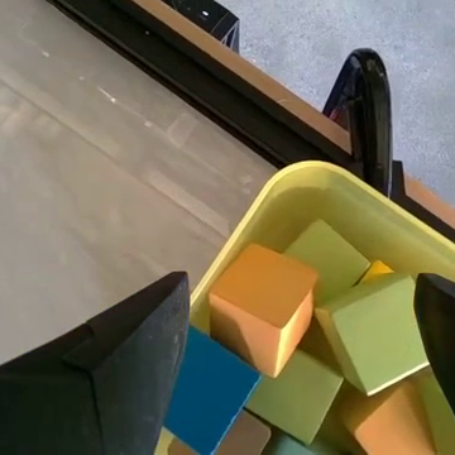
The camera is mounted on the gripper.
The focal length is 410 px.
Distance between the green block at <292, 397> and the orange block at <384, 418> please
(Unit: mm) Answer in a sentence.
The orange block at <384, 418> lies at a distance from the green block at <292, 397> of about 35 mm.
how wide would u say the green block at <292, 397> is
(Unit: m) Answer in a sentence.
The true width of the green block at <292, 397> is 0.025 m.
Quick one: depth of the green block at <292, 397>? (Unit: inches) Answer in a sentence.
The estimated depth of the green block at <292, 397> from the camera is 6.0 in.
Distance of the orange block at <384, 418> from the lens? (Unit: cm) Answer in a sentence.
The distance from the camera to the orange block at <384, 418> is 15.1 cm.
